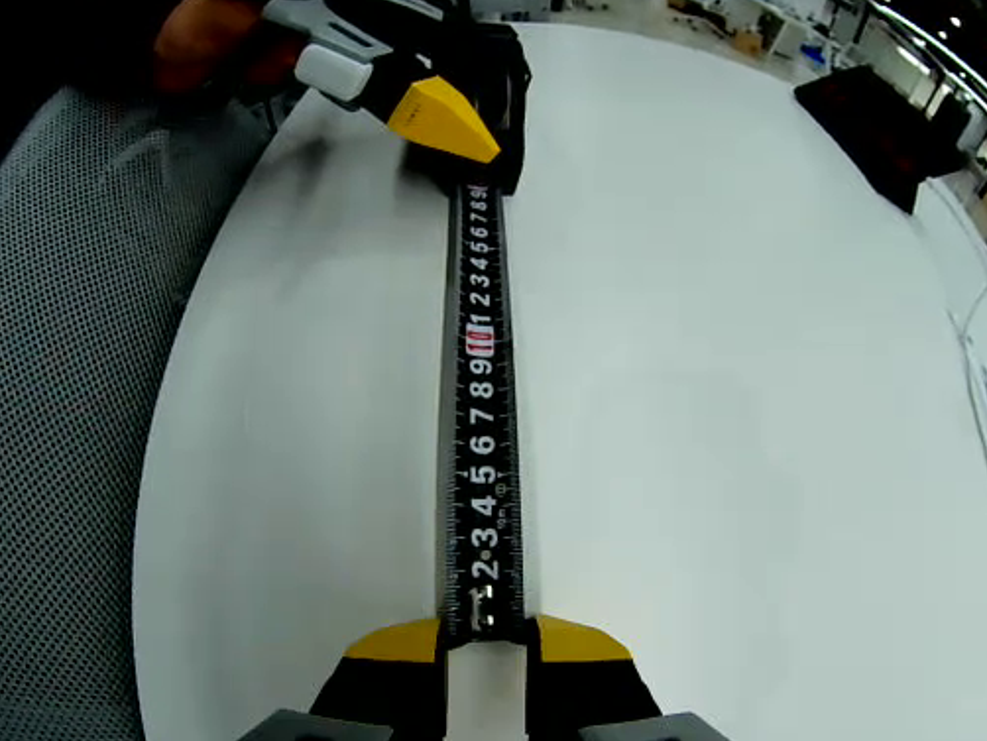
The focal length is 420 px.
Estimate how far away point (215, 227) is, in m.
0.220
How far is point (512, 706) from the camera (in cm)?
11.5
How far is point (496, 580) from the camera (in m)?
0.110
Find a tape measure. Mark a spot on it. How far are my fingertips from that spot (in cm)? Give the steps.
Where the fingertips would meet: at (497, 600), depth ≈ 12.5 cm
Tape measure: at (480, 466), depth ≈ 12.3 cm
Ahead = object depth - fingertip depth = 12.3 - 12.5 = -0.2 cm
Right of the fingertips ≈ -0.5 cm
Down from the fingertips ≈ -4.5 cm
Straight-line distance = √(ahead² + right² + down²) = √((-0.2)² + (-0.5)² + (-4.5)²) = 4.5 cm
